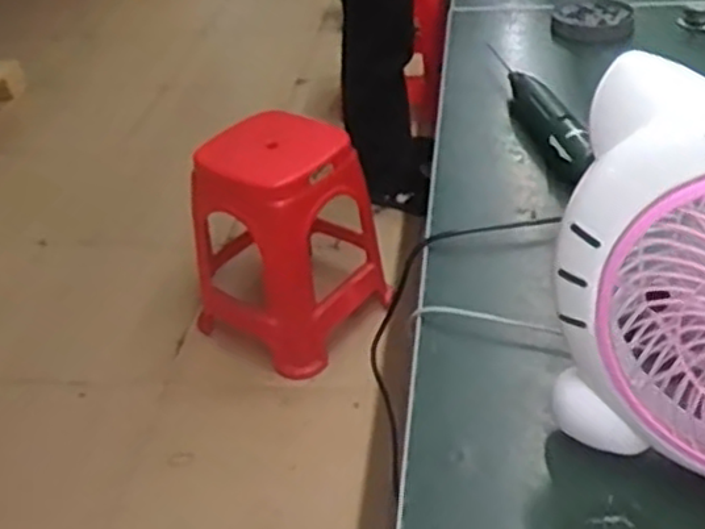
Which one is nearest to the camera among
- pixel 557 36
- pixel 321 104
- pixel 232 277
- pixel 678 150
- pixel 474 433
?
pixel 678 150

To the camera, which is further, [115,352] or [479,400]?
[115,352]

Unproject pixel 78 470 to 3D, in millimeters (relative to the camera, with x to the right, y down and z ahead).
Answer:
(-532, 400, 1596)

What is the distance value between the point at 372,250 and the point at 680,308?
1.343 m

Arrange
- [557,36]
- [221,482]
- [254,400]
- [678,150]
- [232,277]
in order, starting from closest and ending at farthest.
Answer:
1. [678,150]
2. [557,36]
3. [221,482]
4. [254,400]
5. [232,277]

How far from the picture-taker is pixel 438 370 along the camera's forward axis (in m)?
0.627

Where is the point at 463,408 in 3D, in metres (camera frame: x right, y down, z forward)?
(0.081, 0.105, 0.594)

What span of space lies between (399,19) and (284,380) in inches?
37.43

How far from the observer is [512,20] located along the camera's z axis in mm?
1204

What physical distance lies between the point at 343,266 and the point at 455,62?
103.8 cm

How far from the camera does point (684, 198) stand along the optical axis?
0.426 metres

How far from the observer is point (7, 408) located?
1770 mm

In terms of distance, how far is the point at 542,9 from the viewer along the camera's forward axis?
1.167 meters

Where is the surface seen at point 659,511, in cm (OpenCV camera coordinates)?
(19.4, 15.6, 50.9)

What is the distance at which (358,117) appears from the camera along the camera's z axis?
2.231m

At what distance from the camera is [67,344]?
73.70 inches

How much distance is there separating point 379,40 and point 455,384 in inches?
63.66

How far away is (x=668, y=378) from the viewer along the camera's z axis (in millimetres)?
470

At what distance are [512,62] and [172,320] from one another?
1.087m

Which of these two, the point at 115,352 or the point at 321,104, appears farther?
the point at 321,104

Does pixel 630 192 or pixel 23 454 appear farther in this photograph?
pixel 23 454

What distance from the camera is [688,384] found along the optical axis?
0.463 m

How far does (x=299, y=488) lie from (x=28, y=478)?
541mm
